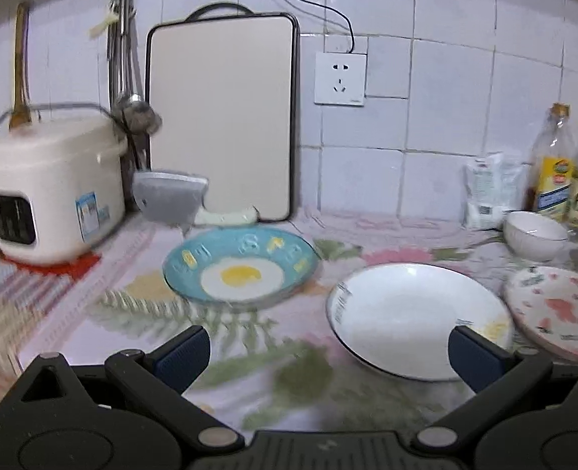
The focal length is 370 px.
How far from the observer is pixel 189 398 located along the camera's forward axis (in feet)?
1.05

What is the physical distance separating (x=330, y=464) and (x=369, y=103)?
2.075ft

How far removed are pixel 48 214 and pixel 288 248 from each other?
14.50 inches

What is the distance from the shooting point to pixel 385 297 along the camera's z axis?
435 mm

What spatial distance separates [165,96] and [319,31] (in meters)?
0.29

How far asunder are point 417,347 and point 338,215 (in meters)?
0.35

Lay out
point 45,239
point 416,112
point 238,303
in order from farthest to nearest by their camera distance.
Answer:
point 416,112 → point 45,239 → point 238,303

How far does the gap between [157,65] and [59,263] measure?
14.93 inches

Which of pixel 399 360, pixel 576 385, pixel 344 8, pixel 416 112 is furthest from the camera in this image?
pixel 416 112

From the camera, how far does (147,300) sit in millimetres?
458

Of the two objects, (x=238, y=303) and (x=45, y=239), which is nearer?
(x=238, y=303)

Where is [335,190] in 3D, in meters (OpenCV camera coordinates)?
(0.084, -0.083, 0.689)

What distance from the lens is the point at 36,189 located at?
1.482 feet

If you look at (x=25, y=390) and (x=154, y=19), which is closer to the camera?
(x=25, y=390)

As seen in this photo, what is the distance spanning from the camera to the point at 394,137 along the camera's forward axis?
0.63m

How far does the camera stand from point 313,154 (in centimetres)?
66.4

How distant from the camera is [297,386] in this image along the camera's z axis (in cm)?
33.2

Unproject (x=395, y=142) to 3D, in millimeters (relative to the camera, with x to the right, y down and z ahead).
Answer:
(186, -166, 635)

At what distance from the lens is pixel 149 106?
61.2cm

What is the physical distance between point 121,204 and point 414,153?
542 mm

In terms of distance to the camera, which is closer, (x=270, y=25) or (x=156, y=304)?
(x=156, y=304)

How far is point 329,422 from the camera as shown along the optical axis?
0.960 feet

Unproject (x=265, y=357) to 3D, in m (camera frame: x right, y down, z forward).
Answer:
(-0.025, 0.124, 0.368)
